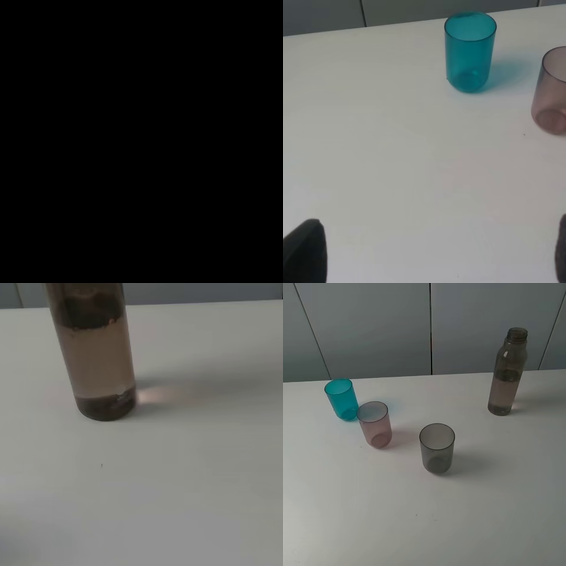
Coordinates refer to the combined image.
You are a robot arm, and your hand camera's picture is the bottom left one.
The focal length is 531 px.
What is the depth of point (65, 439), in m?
0.538
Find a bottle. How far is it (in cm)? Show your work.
Position in the image: (91, 346)
Edge pixels: (57, 333), (127, 323)
Size in the image = √((127 − 57)² + (333 − 323)²) = 71 px
Actual size ≈ 6.6 cm
Distance = focal length × actual size / size in the image = 531 × 6.6 / 71 = 49.4 cm
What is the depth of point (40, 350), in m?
0.667
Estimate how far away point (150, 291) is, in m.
0.855
